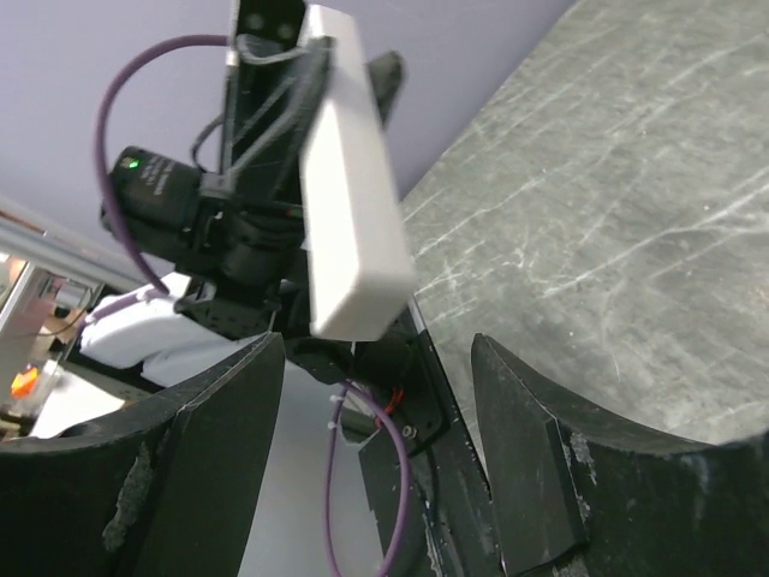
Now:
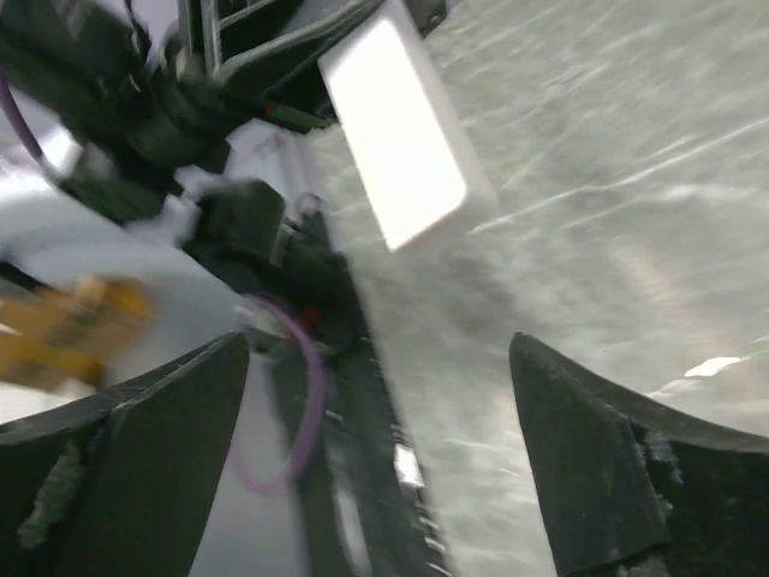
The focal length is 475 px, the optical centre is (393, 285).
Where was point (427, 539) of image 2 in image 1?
out of view
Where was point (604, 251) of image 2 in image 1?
[706, 297]
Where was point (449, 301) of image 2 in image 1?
[538, 370]
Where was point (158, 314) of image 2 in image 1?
hidden
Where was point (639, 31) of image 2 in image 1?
[704, 59]
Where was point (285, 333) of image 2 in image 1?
[376, 418]
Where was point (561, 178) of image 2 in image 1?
[642, 224]
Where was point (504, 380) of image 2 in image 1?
hidden
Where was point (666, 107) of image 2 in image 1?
[751, 129]
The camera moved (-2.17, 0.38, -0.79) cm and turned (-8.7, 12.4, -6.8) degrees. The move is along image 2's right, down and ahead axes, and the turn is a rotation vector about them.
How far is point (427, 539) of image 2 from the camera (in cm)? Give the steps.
In image 1: out of view, so can't triangulate
Depth by eye ≈ 32.7 cm
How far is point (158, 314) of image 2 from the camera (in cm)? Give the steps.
In image 1: hidden, so can't triangulate
Depth by eye ≈ 67.1 cm
